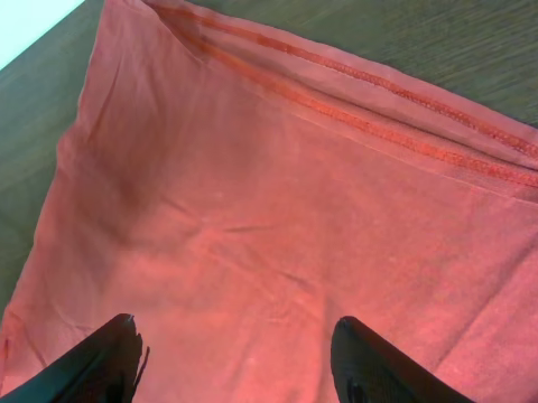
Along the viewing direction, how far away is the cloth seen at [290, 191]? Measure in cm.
Approx. 26.8 cm.
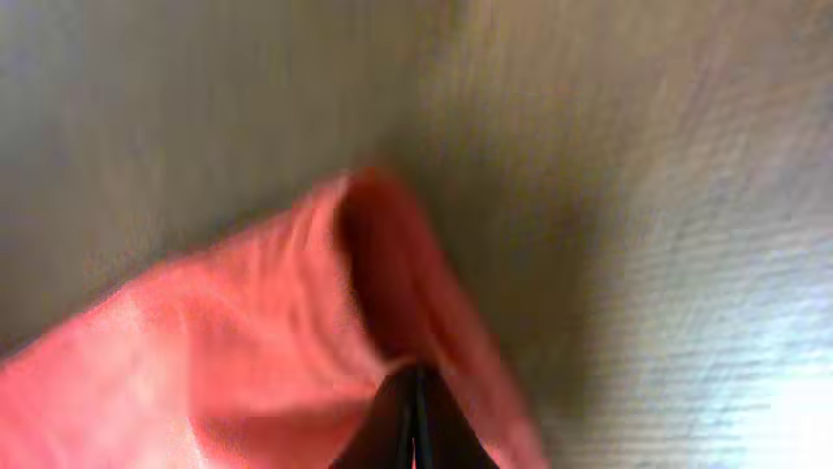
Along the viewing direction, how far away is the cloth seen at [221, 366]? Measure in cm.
Approx. 12.2 cm.
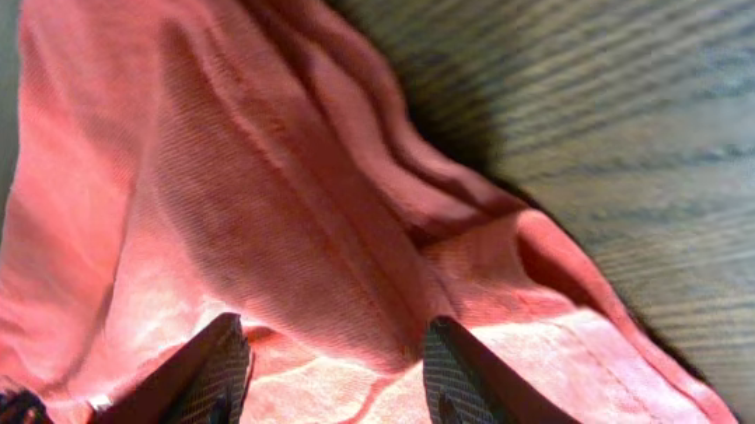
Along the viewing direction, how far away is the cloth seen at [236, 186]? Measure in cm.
Approx. 9.9 cm.
